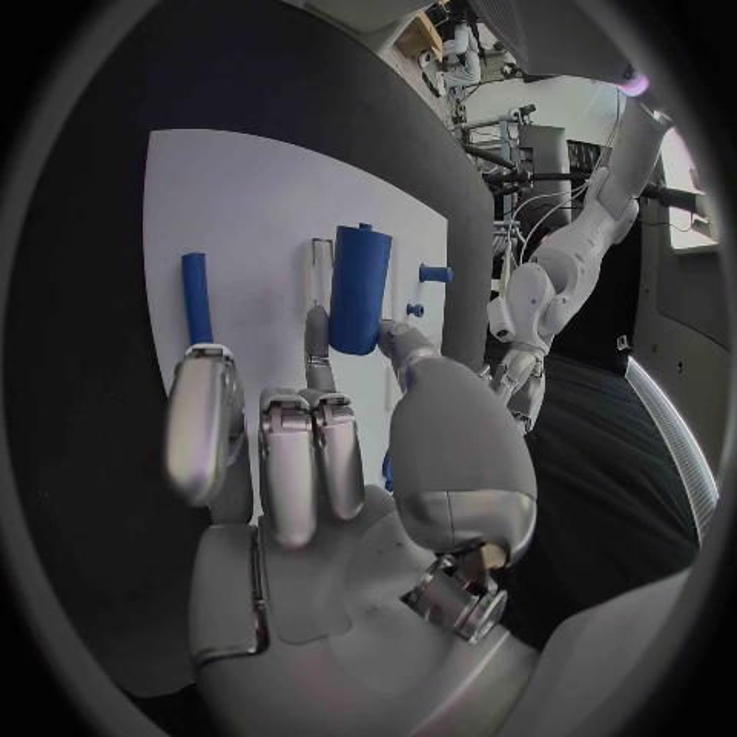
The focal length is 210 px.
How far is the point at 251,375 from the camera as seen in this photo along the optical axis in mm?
140

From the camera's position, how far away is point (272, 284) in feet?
0.462

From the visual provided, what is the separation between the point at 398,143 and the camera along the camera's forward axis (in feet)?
0.658

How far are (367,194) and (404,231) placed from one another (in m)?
0.068

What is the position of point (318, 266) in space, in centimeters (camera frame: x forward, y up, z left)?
(15.1, 6.3, 3.5)

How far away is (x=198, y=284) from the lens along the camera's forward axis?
92mm

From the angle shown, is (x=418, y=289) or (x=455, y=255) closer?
(x=418, y=289)

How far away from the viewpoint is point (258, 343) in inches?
5.58

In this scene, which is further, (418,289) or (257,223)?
(418,289)

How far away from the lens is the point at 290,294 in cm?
15.3

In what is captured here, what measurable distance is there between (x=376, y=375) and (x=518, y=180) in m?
0.828

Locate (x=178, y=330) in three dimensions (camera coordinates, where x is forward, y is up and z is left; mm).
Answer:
(97, 18, 113)

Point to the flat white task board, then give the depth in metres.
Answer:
(232, 215), 0.108 metres

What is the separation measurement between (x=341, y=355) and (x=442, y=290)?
0.723 feet

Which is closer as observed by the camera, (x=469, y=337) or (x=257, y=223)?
(x=257, y=223)

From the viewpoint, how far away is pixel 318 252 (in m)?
0.148

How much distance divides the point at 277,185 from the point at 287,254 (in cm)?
4.5

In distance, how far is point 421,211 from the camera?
0.249 m
